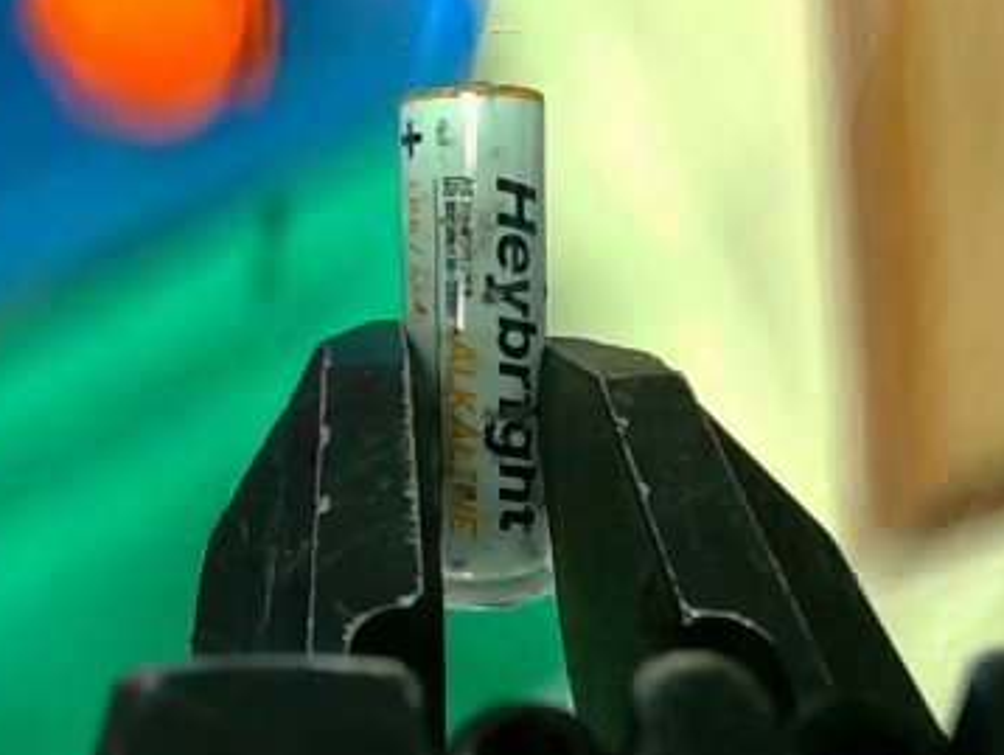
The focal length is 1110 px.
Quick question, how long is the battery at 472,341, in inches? 1.9 in
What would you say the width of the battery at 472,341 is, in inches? 0.5 in
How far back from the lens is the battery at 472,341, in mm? 103 mm
